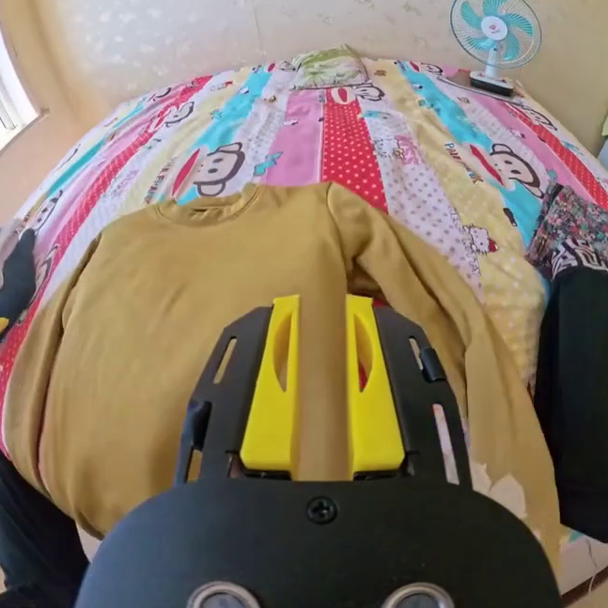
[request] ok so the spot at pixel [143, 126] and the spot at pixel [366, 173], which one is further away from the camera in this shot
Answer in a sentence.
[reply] When the spot at pixel [143, 126] and the spot at pixel [366, 173] are compared by camera distance, the farther is the spot at pixel [143, 126].
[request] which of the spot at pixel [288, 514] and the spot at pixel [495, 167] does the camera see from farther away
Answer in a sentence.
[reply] Comparing the spot at pixel [495, 167] and the spot at pixel [288, 514], the more distant object is the spot at pixel [495, 167].
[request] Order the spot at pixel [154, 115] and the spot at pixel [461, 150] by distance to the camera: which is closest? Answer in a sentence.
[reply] Looking at the spot at pixel [154, 115] and the spot at pixel [461, 150], the camera sits closer to the spot at pixel [461, 150].
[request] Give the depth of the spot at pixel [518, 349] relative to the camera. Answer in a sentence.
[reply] The spot at pixel [518, 349] sits 27.0 cm from the camera.
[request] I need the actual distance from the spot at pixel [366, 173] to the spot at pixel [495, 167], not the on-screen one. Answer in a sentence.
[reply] The actual distance between the spot at pixel [366, 173] and the spot at pixel [495, 167] is close to 33.0 cm.
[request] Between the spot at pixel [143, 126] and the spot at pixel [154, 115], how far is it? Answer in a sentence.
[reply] The estimated distance from the spot at pixel [143, 126] to the spot at pixel [154, 115] is 10.9 cm.
